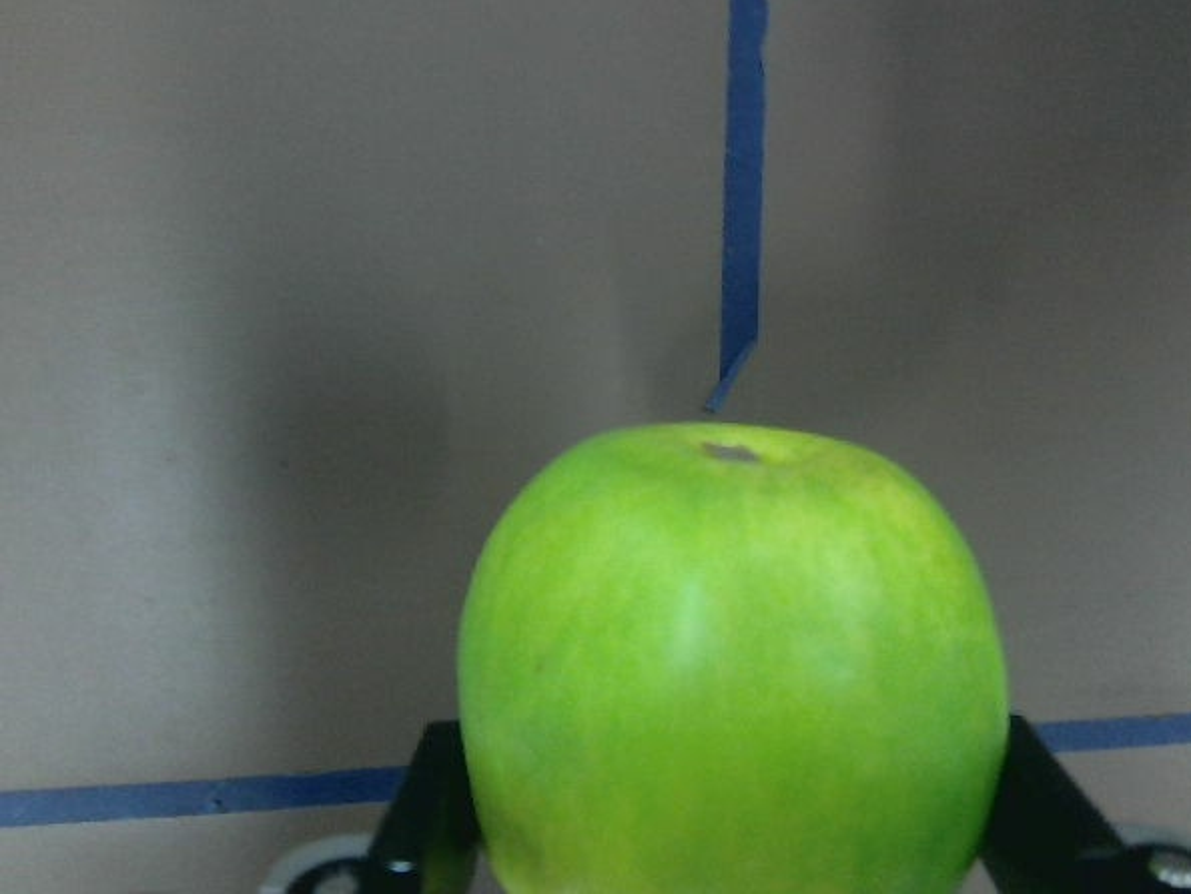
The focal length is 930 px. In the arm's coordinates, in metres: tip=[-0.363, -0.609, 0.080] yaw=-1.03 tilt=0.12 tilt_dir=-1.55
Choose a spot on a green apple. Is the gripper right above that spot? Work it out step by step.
Green apple: pixel (732, 678)
Going straight down, the gripper lands at: (719, 749)
Error right in the image ≈ -0.002 m
Error up in the image ≈ 0.023 m
Image right, in the arm's axes = (cos(yaw), sin(yaw)) = (cos(-1.03), sin(-1.03)) = (0.515, -0.857)
Image up, in the arm's axes = (-sin(yaw), cos(yaw)) = (0.857, 0.515)
Move = error right · image right + error up · image up = -0.002 · (0.515, -0.857) + 0.023 · (0.857, 0.515) = (0.019, 0.014) m
New position = tip + move = (-0.363, -0.609) + (0.019, 0.014) = (-0.344, -0.595) m
Distance to move = √(0.019² + 0.014²) = 0.024 m
Lined up (within 0.02 m)? 0.024 ≥ 0.02, so no
